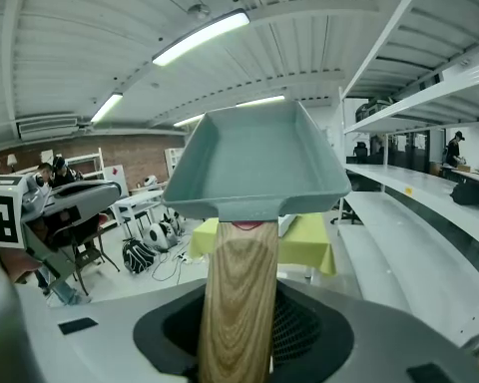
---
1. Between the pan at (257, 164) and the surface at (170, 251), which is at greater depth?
surface at (170, 251)
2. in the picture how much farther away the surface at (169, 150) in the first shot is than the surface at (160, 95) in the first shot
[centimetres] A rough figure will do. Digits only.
243
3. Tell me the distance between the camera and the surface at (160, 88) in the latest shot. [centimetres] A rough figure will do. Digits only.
272
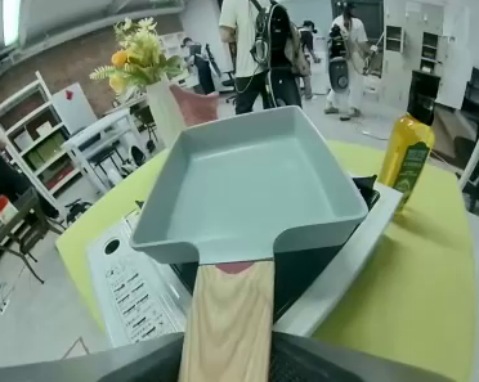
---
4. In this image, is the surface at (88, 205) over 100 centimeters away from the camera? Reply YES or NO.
YES.
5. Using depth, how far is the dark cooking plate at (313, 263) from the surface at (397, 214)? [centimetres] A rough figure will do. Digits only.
22
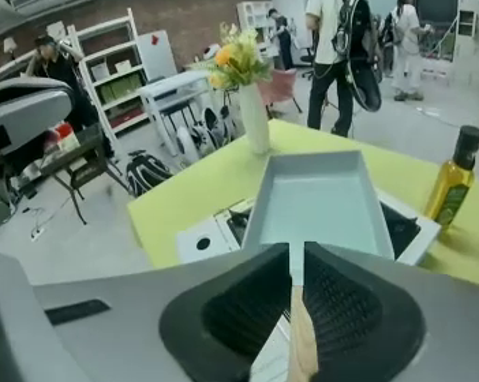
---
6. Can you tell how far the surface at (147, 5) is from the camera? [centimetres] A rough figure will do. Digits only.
315
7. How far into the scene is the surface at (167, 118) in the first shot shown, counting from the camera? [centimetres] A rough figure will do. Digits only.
429
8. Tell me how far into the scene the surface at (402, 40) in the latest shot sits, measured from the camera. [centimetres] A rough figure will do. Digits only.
164
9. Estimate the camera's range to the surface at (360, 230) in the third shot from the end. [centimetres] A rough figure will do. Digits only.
167
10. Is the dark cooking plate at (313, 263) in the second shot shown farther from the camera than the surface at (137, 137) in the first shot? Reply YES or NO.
NO.
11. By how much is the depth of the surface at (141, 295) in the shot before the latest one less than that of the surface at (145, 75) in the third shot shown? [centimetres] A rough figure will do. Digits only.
325
